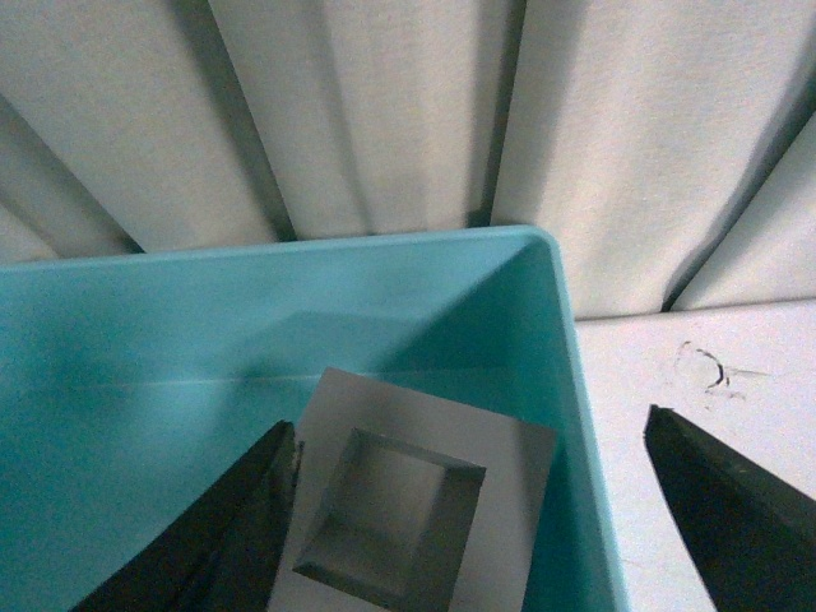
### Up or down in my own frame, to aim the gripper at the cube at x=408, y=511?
down

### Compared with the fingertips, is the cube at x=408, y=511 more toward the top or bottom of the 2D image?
bottom

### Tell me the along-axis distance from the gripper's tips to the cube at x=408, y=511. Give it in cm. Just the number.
3.7

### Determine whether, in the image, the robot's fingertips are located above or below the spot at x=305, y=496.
above

